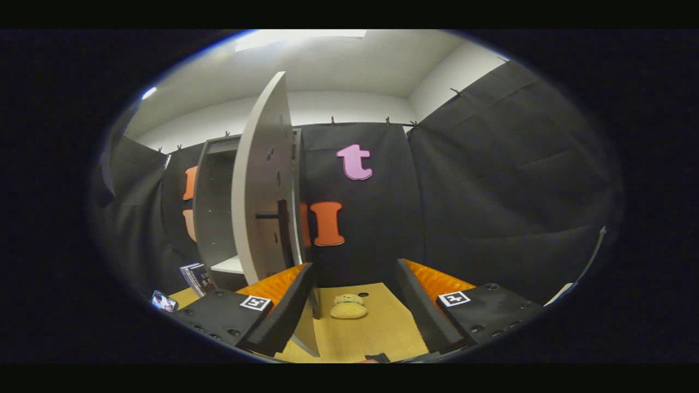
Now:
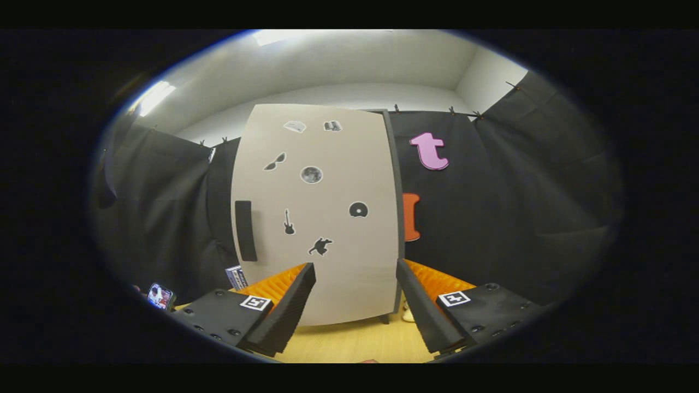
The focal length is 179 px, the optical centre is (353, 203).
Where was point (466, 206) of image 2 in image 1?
[389, 213]
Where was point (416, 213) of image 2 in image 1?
[339, 220]
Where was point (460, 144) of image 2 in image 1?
[387, 155]
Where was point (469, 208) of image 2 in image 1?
[392, 215]
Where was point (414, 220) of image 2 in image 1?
[337, 226]
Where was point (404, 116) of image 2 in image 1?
[338, 128]
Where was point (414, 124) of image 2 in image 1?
[345, 136]
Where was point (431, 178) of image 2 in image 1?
[354, 187]
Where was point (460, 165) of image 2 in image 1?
[384, 175]
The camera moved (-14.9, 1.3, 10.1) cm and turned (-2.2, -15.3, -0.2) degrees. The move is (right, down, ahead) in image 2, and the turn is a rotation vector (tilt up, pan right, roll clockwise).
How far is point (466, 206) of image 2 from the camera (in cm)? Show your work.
Match in image 1: (389, 213)
Lens distortion: too large to triangulate
Depth: about 87.0 cm
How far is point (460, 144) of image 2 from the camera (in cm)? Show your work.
Match in image 1: (387, 155)
Lens distortion: too large to triangulate
Depth: about 92.7 cm
